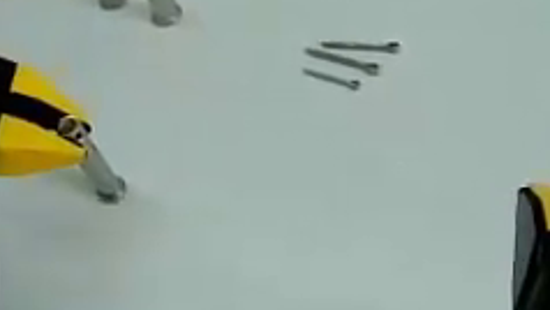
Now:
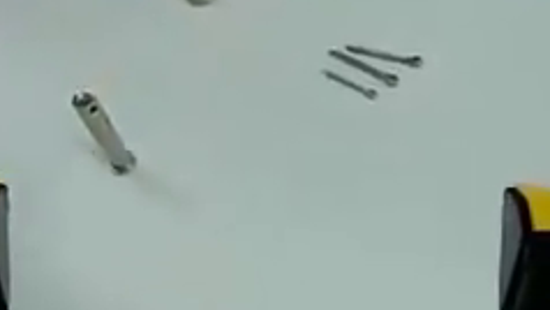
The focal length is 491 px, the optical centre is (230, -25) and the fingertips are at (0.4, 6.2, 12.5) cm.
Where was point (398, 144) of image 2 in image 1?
[385, 135]
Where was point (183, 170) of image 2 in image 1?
[174, 189]
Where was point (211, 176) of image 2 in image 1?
[205, 190]
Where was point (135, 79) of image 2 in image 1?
[114, 106]
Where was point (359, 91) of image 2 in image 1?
[341, 84]
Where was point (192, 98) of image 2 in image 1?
[174, 116]
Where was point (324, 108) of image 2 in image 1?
[306, 107]
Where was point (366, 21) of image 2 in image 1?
[333, 16]
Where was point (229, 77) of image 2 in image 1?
[208, 90]
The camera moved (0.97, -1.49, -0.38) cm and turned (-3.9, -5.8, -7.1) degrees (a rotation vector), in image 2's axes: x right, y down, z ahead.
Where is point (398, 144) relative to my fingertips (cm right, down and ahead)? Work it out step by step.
Match in image 1: (385, 135)
Lens distortion: too large to triangulate
Estimated depth ≈ 25.7 cm
Right of the camera ≈ 9.6 cm
Down from the camera ≈ 9.7 cm
Offset = (right, down, depth) - fingertips = (9.6, 9.7, 25.7) - (0.4, 6.2, 12.5) = (9.2, 3.5, 13.2) cm
Between the fingers? no
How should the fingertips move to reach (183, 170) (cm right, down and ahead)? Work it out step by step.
Match in image 1: (174, 189)
Lens distortion: too large to triangulate
Estimated depth ≈ 27.0 cm
Right of the camera ≈ -2.7 cm
Down from the camera ≈ 11.4 cm
Offset = (right, down, depth) - fingertips = (-2.7, 11.4, 27.0) - (0.4, 6.2, 12.5) = (-3.1, 5.2, 14.5) cm
Between the fingers? no
